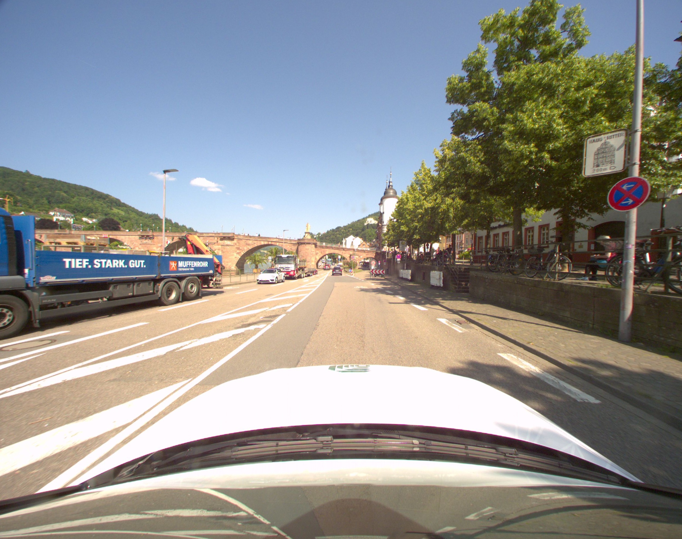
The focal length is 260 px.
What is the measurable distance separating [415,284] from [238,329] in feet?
46.5

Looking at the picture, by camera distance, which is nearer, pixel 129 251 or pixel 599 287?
pixel 599 287

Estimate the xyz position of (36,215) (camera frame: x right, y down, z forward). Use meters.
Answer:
(-7.77, -1.31, 6.41)

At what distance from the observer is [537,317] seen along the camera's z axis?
6.61 m

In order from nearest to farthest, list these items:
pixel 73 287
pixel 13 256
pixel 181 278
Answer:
pixel 13 256, pixel 73 287, pixel 181 278

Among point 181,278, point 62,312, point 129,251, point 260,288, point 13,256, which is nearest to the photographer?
point 13,256

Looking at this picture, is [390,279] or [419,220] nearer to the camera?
[419,220]

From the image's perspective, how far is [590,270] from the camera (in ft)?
24.0

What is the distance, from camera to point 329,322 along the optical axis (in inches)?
273

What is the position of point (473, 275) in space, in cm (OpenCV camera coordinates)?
(577, 33, 1154)

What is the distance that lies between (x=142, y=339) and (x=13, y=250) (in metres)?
4.14

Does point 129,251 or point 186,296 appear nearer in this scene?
point 129,251

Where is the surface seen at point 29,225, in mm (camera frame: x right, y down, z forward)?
(-8001, -1064, 6463)

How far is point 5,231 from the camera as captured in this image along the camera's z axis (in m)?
6.08

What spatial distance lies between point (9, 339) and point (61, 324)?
138 cm

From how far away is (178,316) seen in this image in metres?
8.05

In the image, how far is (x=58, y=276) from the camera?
682 cm

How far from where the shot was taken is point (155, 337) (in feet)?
18.4

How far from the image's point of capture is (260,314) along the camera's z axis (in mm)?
8037

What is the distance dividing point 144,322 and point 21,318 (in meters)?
2.41

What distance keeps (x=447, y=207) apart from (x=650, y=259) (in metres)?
11.7

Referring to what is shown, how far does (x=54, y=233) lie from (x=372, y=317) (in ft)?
31.7

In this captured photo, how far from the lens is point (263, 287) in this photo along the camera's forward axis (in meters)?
19.4
